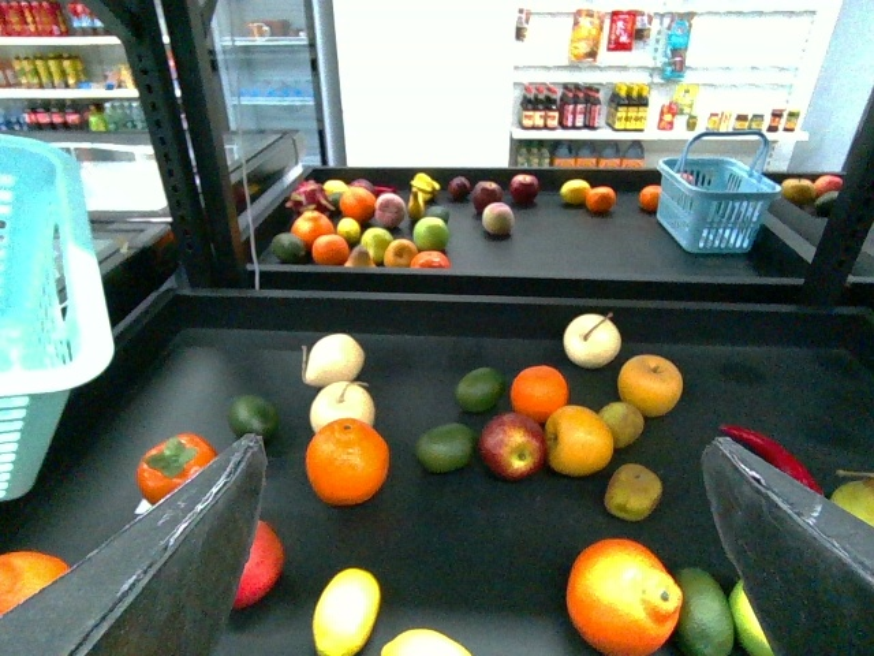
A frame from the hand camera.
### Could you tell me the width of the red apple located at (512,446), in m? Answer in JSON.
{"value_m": 0.083}

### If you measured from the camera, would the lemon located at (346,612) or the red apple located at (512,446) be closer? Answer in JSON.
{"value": "lemon"}

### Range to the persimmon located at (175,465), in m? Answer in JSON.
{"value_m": 0.610}

